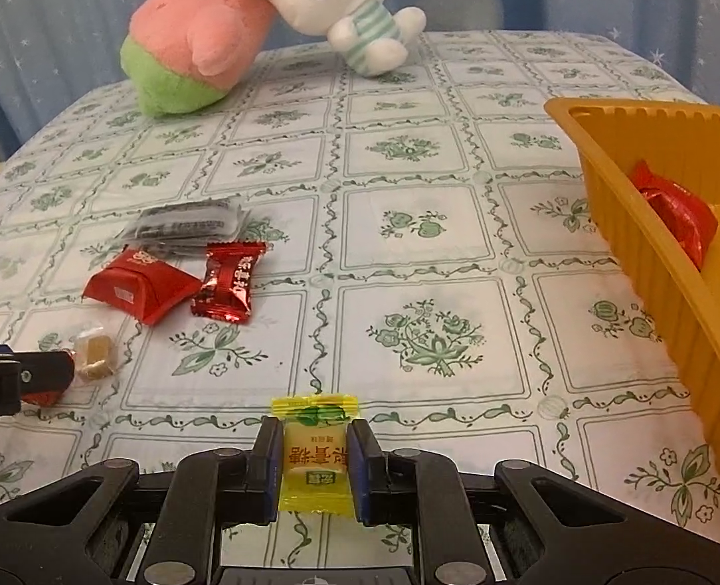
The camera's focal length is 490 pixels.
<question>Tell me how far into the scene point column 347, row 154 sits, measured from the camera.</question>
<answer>Somewhere near 35.2 cm.</answer>
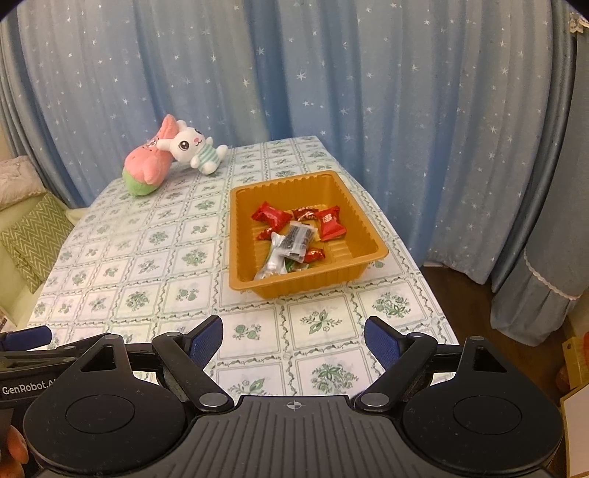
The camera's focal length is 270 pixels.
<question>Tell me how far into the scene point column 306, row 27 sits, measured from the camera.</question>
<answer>Somewhere near 65.5 cm.</answer>
